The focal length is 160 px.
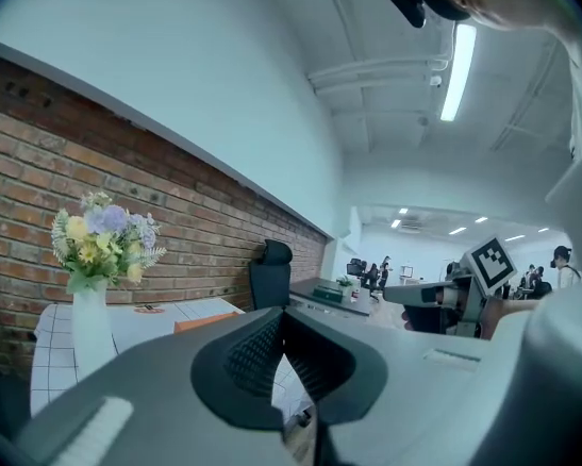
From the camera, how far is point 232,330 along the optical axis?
2.97 inches

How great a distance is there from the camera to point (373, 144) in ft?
9.192

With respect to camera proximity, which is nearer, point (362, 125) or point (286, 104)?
point (286, 104)

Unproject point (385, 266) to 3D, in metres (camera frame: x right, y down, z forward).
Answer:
(3.202, 1.141, 4.976)

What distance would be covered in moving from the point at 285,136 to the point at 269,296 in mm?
1127

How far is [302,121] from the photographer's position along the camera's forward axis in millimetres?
1259

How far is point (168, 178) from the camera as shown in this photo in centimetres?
54.0

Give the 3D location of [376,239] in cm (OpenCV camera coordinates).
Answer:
(323.0, 27.2, 572.6)

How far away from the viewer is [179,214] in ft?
1.997

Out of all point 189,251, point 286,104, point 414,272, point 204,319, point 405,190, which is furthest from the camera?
point 414,272

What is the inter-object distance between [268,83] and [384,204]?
2.581 metres

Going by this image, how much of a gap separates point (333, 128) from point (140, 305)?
285.7 centimetres

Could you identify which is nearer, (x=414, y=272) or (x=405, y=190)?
(x=405, y=190)

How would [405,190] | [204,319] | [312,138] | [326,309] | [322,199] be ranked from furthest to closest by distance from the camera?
[405,190], [322,199], [312,138], [326,309], [204,319]

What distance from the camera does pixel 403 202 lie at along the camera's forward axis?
2453mm

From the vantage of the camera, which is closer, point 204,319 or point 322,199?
point 204,319

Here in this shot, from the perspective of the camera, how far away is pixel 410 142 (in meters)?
2.396

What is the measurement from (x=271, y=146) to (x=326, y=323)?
1.035m

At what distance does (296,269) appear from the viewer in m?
1.788

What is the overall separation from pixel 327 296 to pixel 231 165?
1.215 m

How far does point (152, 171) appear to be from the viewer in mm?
476

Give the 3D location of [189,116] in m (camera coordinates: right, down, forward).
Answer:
(-0.370, -0.432, 0.447)

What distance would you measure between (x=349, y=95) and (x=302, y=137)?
122.9 cm
